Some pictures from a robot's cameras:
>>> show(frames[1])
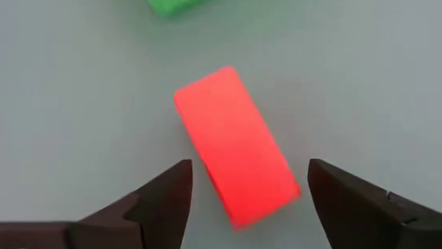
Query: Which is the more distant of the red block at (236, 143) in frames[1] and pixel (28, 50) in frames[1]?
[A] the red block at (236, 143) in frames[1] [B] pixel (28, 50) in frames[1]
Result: B
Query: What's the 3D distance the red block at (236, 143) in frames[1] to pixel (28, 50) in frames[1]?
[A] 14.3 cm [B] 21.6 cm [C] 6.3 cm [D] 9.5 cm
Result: A
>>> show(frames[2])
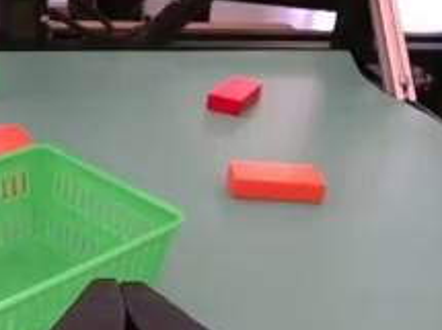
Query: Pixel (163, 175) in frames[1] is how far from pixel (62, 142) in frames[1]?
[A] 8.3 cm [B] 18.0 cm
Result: A
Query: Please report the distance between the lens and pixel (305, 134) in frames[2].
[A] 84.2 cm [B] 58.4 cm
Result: B
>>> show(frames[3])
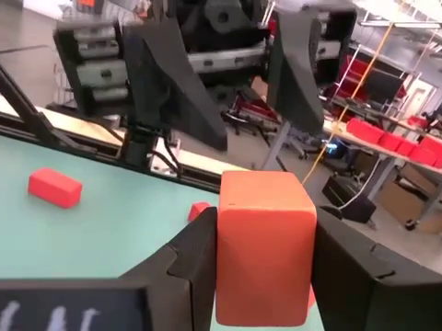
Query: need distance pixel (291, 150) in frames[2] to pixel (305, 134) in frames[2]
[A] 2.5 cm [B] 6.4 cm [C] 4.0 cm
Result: C
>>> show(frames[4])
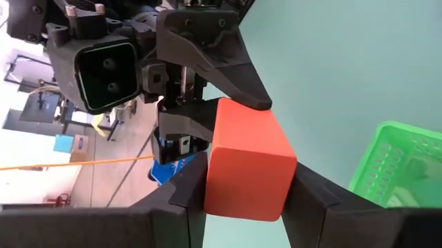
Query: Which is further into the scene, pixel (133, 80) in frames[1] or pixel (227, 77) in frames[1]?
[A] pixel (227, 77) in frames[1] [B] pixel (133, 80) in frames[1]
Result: B
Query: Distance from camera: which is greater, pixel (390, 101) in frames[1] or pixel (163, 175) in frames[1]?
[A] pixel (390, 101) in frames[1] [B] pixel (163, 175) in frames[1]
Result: A
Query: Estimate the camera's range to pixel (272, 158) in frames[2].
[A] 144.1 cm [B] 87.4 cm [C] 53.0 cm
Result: C
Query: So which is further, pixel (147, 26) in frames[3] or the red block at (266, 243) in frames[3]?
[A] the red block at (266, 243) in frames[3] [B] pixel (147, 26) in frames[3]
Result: B
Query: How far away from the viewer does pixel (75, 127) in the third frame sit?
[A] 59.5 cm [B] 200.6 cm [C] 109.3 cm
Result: A
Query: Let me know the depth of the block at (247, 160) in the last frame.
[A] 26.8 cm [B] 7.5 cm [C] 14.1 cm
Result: B
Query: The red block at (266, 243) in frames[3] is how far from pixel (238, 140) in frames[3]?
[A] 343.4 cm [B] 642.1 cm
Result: A
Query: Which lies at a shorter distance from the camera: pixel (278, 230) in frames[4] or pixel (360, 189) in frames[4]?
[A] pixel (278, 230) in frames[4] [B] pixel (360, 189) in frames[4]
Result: B
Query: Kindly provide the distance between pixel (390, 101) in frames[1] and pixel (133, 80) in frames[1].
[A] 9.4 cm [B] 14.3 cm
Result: B
